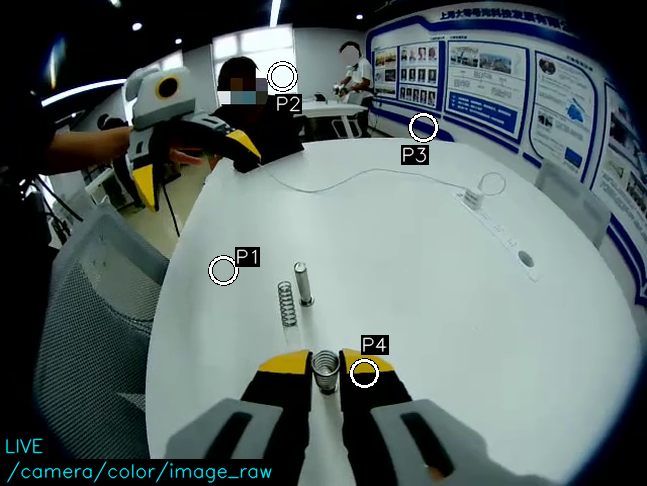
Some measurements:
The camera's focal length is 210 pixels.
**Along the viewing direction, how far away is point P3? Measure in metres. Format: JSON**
{"answer_m": 2.53}

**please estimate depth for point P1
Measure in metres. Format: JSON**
{"answer_m": 0.27}

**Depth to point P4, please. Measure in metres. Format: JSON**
{"answer_m": 0.08}

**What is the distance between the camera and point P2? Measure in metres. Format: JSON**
{"answer_m": 3.15}

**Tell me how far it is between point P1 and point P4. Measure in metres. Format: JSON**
{"answer_m": 0.25}

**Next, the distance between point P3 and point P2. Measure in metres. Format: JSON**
{"answer_m": 2.90}

